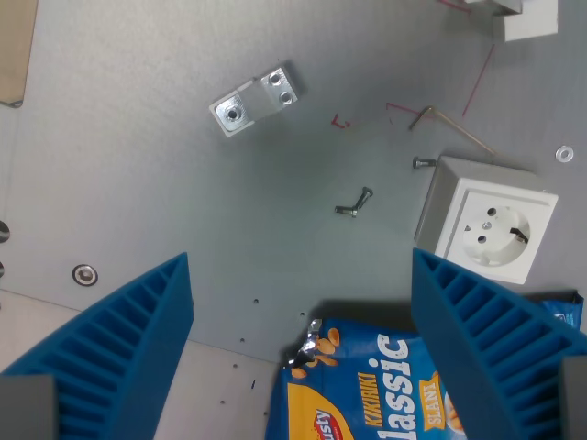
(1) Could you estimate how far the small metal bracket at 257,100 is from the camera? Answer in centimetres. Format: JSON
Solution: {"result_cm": 33.7}
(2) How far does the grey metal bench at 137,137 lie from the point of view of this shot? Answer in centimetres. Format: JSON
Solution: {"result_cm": 36.1}
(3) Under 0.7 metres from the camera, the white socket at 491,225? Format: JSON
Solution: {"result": true}
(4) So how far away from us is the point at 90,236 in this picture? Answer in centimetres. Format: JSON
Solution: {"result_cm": 39.0}
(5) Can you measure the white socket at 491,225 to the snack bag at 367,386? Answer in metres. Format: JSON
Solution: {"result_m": 0.145}
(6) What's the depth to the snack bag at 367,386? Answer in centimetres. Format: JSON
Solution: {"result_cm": 40.2}
